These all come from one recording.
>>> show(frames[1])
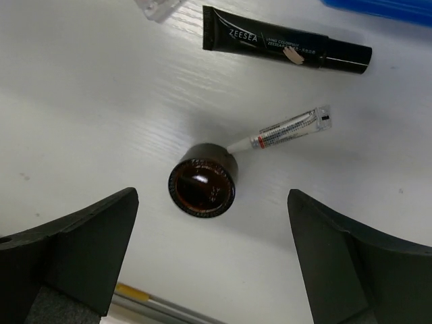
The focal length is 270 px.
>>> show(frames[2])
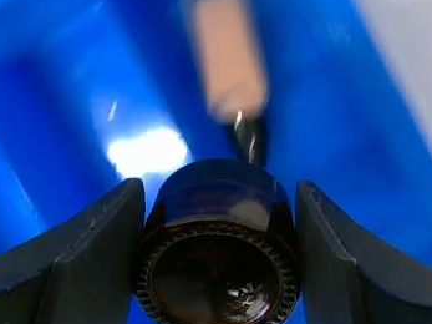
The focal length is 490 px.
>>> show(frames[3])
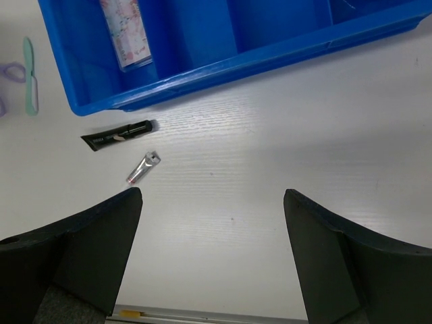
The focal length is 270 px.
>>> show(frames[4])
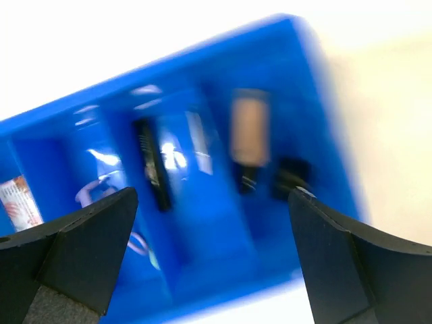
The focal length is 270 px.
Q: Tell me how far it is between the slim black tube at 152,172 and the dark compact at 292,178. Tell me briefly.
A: 140 millimetres or so.
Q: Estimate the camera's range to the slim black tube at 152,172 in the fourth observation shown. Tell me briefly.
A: Its depth is about 274 millimetres.
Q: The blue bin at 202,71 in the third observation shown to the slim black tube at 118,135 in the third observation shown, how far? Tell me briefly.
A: I'd say 161 millimetres.
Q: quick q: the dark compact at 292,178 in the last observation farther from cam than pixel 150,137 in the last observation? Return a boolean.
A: False
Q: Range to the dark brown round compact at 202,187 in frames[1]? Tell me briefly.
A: About 174 millimetres.
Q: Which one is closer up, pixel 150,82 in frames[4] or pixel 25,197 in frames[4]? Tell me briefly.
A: Pixel 150,82 in frames[4], I think.
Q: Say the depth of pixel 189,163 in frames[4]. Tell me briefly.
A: Looks like 280 millimetres.
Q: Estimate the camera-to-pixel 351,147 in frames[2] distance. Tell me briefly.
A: 261 millimetres, roughly.
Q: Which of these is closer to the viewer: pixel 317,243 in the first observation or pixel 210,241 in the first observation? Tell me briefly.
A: Pixel 317,243 in the first observation, by the look of it.
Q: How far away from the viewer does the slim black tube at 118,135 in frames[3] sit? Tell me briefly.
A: Estimated at 330 millimetres.
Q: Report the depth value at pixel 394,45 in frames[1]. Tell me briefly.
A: Somewhere near 154 millimetres.
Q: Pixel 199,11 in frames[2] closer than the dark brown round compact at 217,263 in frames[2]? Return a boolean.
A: False
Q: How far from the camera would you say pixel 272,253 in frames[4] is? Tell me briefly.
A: Somewhere near 247 millimetres.
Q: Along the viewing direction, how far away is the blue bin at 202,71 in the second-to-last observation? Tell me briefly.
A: Looks like 225 millimetres.
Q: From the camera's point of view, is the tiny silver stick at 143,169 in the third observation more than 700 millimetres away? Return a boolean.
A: False
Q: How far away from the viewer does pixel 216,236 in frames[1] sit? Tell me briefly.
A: Depth: 226 millimetres.
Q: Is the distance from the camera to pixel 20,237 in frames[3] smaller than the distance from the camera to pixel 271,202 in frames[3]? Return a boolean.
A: True
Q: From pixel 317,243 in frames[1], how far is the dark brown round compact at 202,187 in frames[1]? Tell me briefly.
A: I get 88 millimetres.
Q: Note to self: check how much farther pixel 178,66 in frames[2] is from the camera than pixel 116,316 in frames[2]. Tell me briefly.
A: That's about 147 millimetres.
